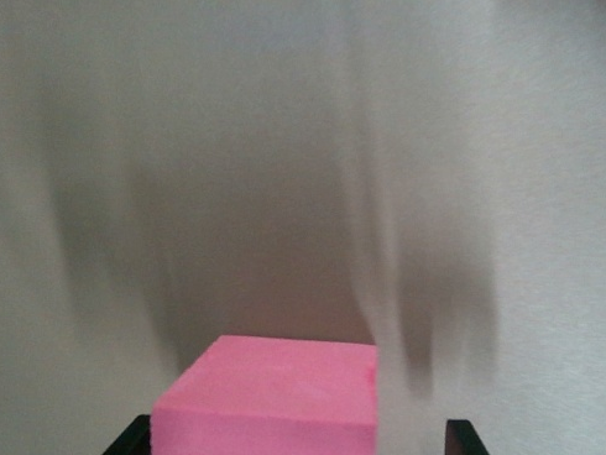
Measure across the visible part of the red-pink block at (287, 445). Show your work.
True size ~ 5.8 cm
Opposite edges: (151, 445), (374, 445)
Size in pixels = 374 - 151 = 223 px
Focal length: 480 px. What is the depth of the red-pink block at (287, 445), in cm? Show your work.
Distance from the camera = focal length * true size / size in pixels = 480 * 5.8 / 223 = 12.5 cm
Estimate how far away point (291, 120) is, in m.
0.169
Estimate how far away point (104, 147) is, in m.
0.185
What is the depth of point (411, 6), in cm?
15.6
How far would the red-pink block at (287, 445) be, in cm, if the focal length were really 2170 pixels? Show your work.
Distance from the camera = focal length * true size / size in pixels = 2170 * 5.8 / 223 = 56.4 cm
